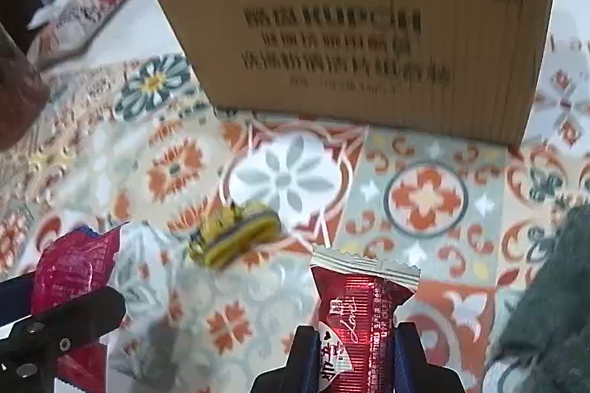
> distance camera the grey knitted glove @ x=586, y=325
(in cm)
Roughly 14.0 cm from the viewpoint.
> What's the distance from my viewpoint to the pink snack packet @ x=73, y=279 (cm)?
13.8 cm from the camera.
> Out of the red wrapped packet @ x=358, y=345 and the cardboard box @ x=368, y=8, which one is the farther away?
The cardboard box is further away.
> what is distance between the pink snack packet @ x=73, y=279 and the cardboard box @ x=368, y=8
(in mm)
Straight line: 184 mm.
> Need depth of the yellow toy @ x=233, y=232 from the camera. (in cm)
Maybe 22.2 cm.
